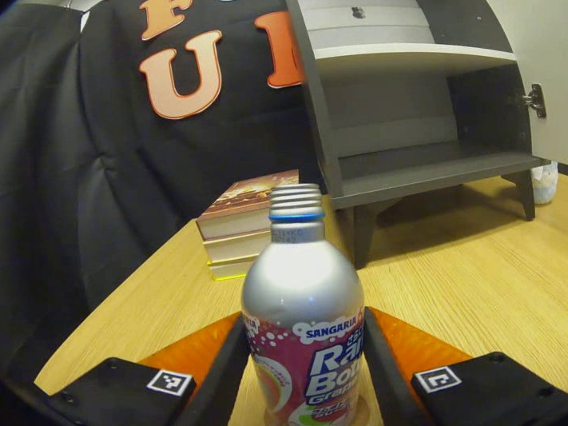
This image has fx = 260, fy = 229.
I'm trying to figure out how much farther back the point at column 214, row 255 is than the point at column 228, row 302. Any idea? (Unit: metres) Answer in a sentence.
That's about 0.058 m.
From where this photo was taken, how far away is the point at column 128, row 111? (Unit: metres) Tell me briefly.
0.754 m from the camera.
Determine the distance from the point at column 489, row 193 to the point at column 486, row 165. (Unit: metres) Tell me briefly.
Approximately 0.245 m.
